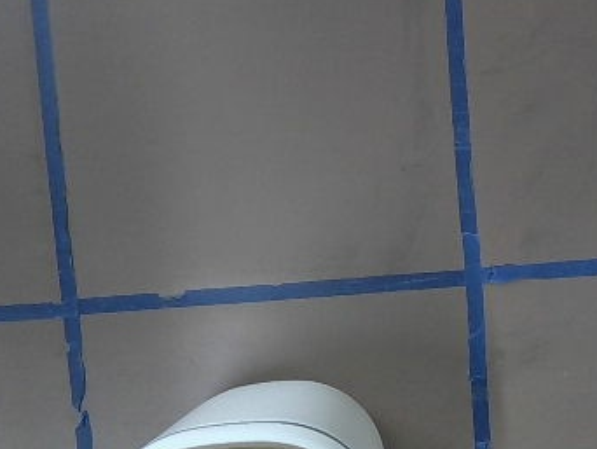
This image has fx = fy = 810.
[request] Say the depth of the trash can seen at (x=259, y=439). Roughly is fine.
[reply] 357 mm or so.
[request] Quick one: depth of point (x=466, y=308)? Roughly is fine.
[reply] Close to 472 mm.
[request] Could you tell me how far apart the trash can seen at (x=259, y=439) and point (x=145, y=121) really are? Roughly is fine.
[reply] About 218 mm, straight-line.
[request] Give the 3D distance separating point (x=215, y=275) and point (x=466, y=308). Roughly is fine.
[reply] approx 152 mm
[request] Depth of point (x=433, y=138) from the viewer? Roughly is fine.
[reply] Approximately 470 mm.
[request] What is the distance between the camera and point (x=372, y=315)? Roughly is fine.
[reply] Somewhere near 480 mm.
[request] Less than 380 mm from the camera: is that where point (x=145, y=121) is?
[reply] nope
